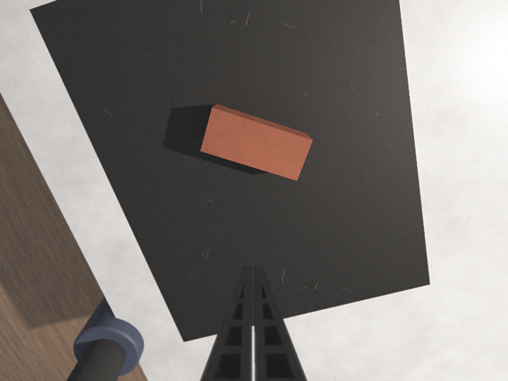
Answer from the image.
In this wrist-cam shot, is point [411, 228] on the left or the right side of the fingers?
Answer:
That's right.
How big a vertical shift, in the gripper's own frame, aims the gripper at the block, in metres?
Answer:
About 0.026 m up.
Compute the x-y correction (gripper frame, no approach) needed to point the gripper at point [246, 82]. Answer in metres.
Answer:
You'd go 0.005 m left and 0.081 m up.
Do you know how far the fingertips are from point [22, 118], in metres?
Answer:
The fingertips are 0.343 m from point [22, 118].
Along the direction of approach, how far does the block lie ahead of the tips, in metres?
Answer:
Roughly 0.194 m.
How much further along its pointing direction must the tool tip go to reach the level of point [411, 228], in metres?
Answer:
About 0.242 m.
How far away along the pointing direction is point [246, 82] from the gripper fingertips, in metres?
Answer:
0.234 m ahead.
